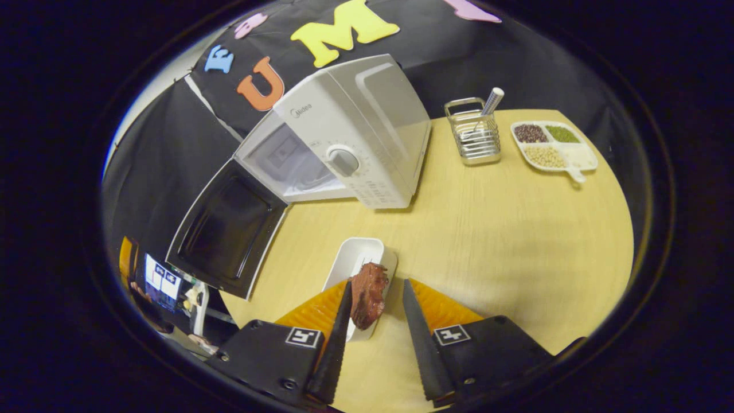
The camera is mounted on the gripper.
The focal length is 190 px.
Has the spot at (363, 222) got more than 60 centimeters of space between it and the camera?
No.

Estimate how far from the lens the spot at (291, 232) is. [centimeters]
Approx. 43.9 centimeters.

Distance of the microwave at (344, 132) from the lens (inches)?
Approx. 7.0 inches.

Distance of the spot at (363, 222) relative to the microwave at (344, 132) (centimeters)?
Approx. 18.7 centimeters.

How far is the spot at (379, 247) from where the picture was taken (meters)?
Approx. 0.230 meters.

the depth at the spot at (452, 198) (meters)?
Approx. 0.255 meters.

